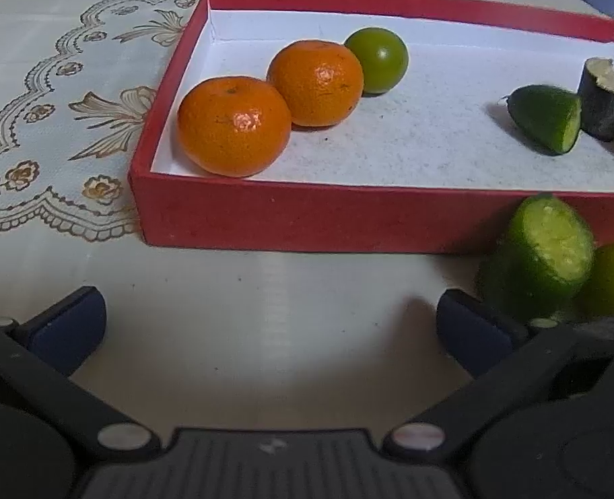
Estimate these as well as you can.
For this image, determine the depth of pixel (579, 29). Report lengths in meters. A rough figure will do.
Estimated at 0.30 m.
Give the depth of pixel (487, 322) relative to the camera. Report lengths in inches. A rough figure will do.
4 in.
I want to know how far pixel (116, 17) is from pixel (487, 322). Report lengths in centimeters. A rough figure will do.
Around 34 cm, point to point.
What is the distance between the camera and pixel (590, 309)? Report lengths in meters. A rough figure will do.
That's 0.15 m.
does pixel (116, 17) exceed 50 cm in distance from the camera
No.
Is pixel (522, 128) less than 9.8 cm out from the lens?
No.
